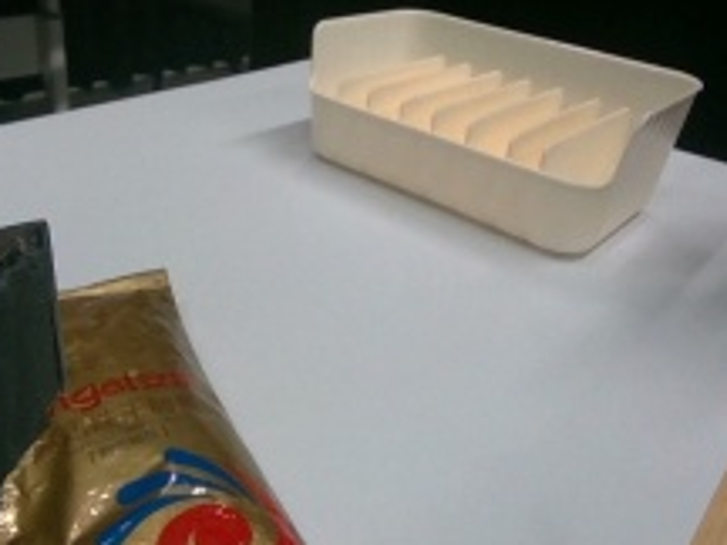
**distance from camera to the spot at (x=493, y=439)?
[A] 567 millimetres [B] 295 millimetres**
B

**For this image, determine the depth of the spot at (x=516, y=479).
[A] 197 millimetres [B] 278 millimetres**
B

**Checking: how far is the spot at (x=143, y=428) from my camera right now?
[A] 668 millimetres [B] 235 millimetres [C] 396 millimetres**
B

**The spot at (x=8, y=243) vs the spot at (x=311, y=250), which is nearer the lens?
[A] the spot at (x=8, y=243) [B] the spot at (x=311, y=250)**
A

